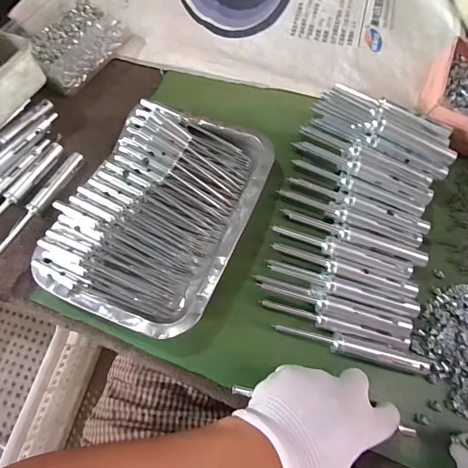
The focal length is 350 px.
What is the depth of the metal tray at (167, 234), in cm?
37.3
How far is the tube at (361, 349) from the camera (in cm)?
33.3
